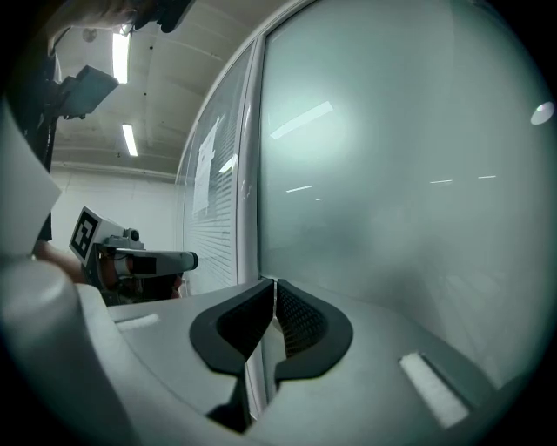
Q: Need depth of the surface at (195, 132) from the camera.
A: Approximately 113.0 cm
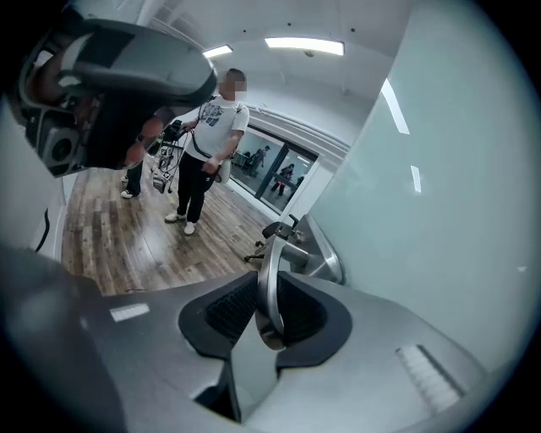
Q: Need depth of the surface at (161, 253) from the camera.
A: Approximately 83.8 cm
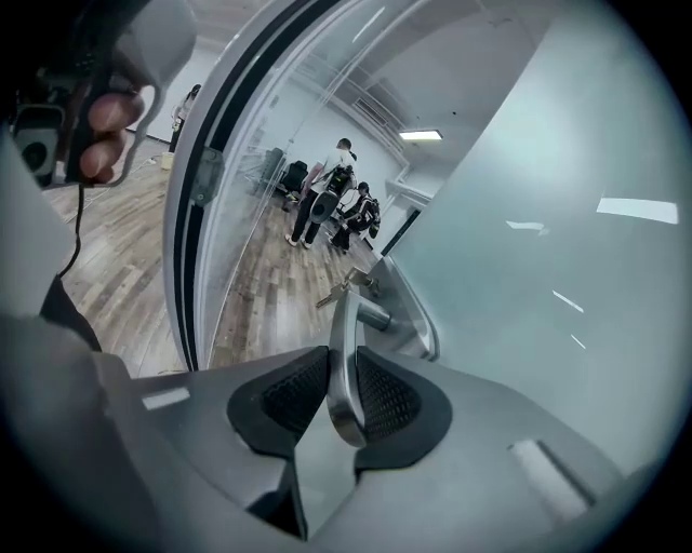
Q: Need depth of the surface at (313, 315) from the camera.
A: Approximately 127.5 cm
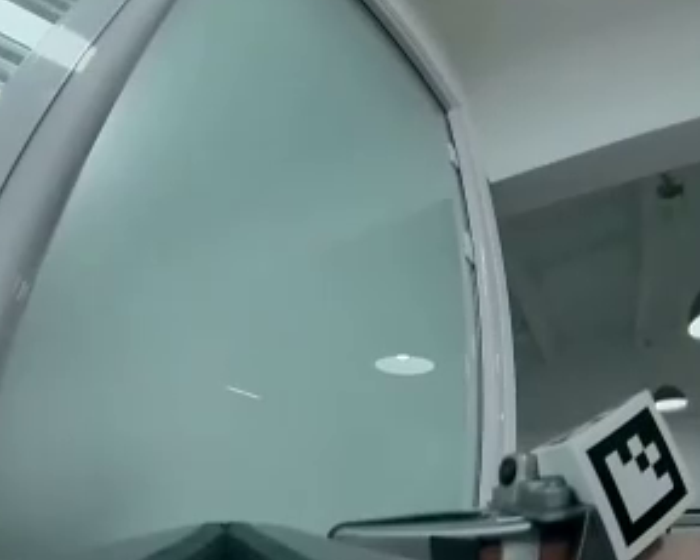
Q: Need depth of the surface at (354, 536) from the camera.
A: Approximately 16.6 cm
